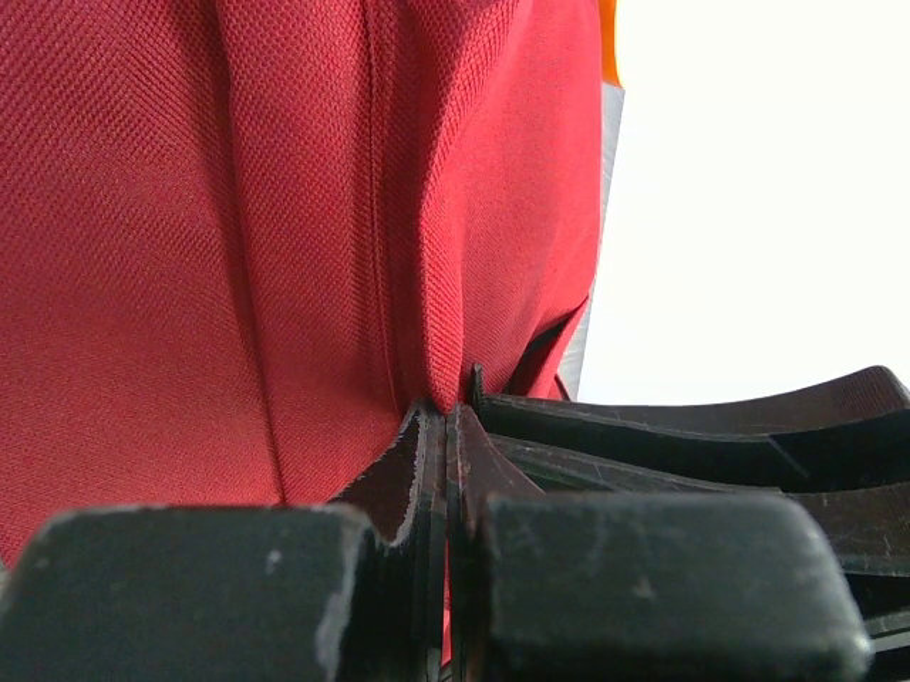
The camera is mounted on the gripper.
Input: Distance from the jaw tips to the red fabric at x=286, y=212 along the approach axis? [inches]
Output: 0.5
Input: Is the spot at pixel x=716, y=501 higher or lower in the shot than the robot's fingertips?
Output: lower
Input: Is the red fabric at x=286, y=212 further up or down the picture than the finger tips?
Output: up
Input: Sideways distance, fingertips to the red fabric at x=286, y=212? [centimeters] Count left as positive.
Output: 3.2
